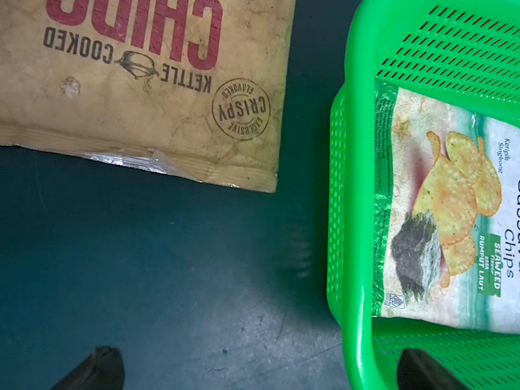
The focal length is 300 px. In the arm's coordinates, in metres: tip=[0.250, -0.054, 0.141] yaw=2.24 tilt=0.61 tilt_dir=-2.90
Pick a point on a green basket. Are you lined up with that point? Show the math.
Green basket: pixel (471, 37)
Spot straight below the gripper: (214, 286)
Gap right in the picture ~ 0.167 m
Gap up in the picture ~ 0.163 m
Picture right, in the arm's axes = (cos(yaw), sin(yaw)) = (cos(2.24), sin(2.24)) = (-0.620, 0.784)
Picture up, in the arm's axes = (-sin(yaw), cos(yaw)) = (-0.784, -0.620)
Move = gap right * picture right + gap up * picture up = 0.167 * (-0.620, 0.784) + 0.163 * (-0.784, -0.620) = (-0.231, 0.030) m
New position = tip + move = (0.250, -0.054) + (-0.231, 0.030) = (0.019, -0.024) m
Length of the move = sqrt((-0.231)**2 + 0.030**2) = 0.233 m
Lined up (within 0.02 m)? 0.233 >= 0.02, so no
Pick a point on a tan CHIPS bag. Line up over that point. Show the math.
Tan CHIPS bag: pixel (123, 50)
Spot straight below the gripper: (214, 286)
Gap right in the picture ~ -0.064 m
Gap up in the picture ~ 0.153 m
Picture right, in the arm's axes = (cos(yaw), sin(yaw)) = (cos(2.24), sin(2.24)) = (-0.620, 0.784)
Picture up, in the arm's axes = (-sin(yaw), cos(yaw)) = (-0.784, -0.620)
Move = gap right * picture right + gap up * picture up = -0.064 * (-0.620, 0.784) + 0.153 * (-0.784, -0.620) = (-0.080, -0.145) m
New position = tip + move = (0.250, -0.054) + (-0.080, -0.145) = (0.170, -0.199) m
Length of the move = sqrt((-0.080)**2 + (-0.145)**2) = 0.166 m
Lined up already (within 0.02 m)? 0.166 >= 0.02, so no
